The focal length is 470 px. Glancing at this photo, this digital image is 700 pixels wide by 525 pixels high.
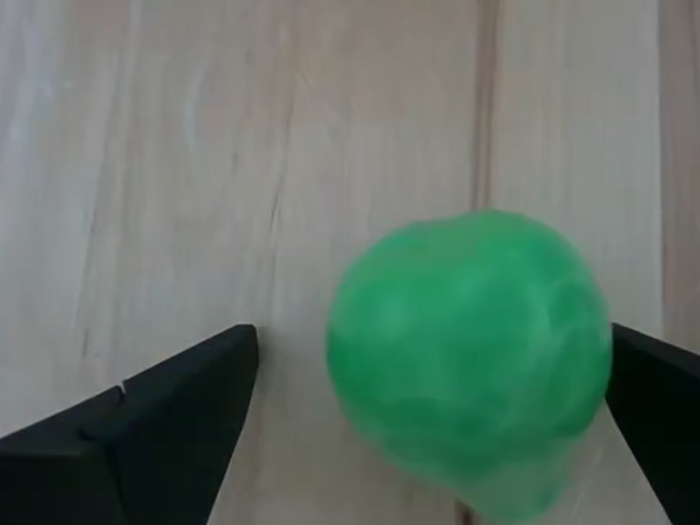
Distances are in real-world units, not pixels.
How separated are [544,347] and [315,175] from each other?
2.78 inches

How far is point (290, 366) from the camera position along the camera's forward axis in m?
0.115

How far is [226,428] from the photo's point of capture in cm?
9.3

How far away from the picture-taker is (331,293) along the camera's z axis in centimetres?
11.6

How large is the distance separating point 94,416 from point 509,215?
9.1cm

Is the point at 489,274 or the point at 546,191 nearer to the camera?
the point at 489,274

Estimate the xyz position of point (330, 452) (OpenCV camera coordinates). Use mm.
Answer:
(-4, 45, 111)

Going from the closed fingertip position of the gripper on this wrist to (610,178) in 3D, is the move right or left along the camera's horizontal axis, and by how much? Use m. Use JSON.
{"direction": "right", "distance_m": 0.047}

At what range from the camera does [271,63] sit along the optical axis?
12.6cm

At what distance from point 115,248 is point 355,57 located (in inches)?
3.08

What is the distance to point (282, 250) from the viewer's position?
119 millimetres

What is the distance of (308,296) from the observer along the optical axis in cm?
11.7

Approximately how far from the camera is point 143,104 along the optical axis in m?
0.128

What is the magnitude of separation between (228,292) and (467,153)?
69 millimetres

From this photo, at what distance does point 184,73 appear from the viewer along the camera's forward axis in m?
0.128

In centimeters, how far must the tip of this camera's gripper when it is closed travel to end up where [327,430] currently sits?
3.1

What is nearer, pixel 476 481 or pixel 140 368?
pixel 476 481

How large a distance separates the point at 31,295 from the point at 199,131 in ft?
0.191

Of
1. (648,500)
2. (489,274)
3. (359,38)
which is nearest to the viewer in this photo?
(489,274)

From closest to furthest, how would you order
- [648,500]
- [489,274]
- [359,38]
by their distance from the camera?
[489,274] → [648,500] → [359,38]

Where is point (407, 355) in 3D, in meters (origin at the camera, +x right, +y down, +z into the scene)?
(0.010, 0.016, 0.079)

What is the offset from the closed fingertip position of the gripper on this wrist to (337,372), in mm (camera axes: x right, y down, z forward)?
(-21, 0, -19)

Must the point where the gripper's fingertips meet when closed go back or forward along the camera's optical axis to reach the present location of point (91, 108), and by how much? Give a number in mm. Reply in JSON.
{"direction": "forward", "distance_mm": 21}

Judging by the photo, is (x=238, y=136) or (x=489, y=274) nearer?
(x=489, y=274)

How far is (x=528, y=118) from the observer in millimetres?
119

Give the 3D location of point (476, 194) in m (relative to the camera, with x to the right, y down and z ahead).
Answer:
(0.032, -0.017, 0.117)

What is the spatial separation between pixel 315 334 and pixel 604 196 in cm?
8.0
